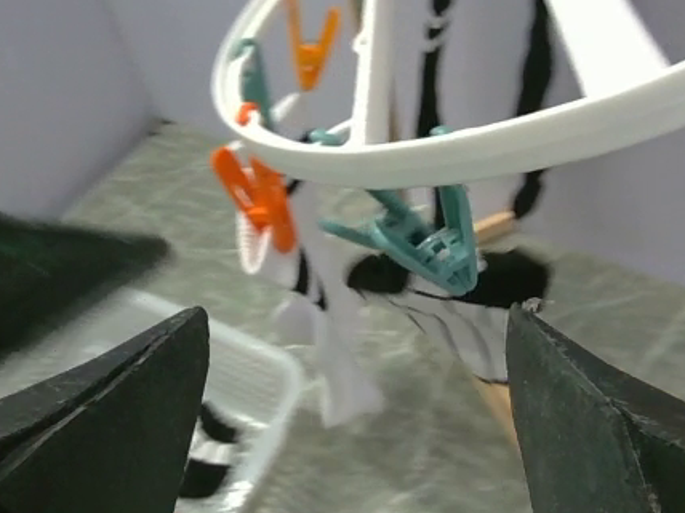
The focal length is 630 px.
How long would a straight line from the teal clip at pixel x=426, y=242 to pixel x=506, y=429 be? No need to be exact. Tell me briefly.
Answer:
Straight line: 39 centimeters.
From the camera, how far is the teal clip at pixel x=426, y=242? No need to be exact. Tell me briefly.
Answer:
25 centimeters from the camera.
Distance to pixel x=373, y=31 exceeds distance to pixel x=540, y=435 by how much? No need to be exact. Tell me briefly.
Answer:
Just about 14 centimeters.
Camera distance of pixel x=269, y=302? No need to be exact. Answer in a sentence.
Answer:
I'd estimate 74 centimeters.
